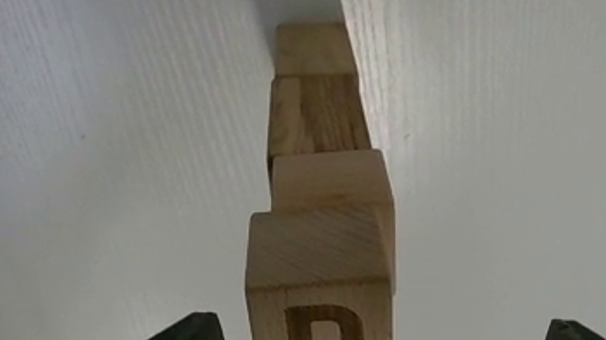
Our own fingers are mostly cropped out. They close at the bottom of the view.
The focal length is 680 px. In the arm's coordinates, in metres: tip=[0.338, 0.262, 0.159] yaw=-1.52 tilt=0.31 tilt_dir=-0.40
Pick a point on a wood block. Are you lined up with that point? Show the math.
Wood block: at (318, 290)
Spot straight below the gripper: (378, 329)
Error right in the image ≈ -0.012 m
Error up in the image ≈ 0.015 m
Image right, in the arm's axes = (cos(yaw), sin(yaw)) = (cos(-1.52), sin(-1.52)) = (0.051, -0.999)
Image up, in the arm's axes = (-sin(yaw), cos(yaw)) = (0.999, 0.051)
Move = error right × image right + error up × image up = -0.012 × (0.051, -0.999) + 0.015 × (0.999, 0.051) = (0.014, 0.013) m
Target = tip + move = (0.338, 0.262) + (0.014, 0.013) = (0.352, 0.275) m
Length of the move = √(0.014² + 0.013²) = 0.019 m
Lined up (within 0.02 m)? 0.019 < 0.02, so yes
